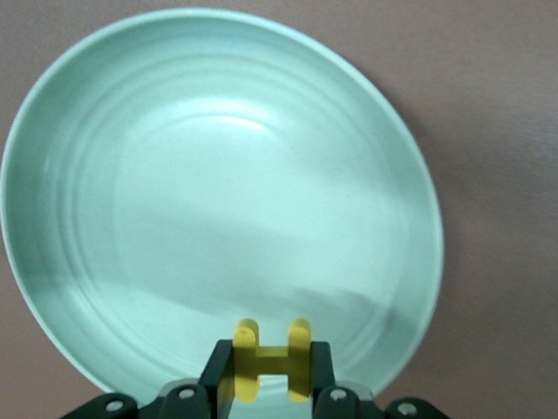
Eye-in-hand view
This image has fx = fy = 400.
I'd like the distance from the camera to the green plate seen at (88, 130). approximately 188 millimetres
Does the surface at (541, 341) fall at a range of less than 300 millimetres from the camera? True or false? true
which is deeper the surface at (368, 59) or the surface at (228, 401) the surface at (368, 59)
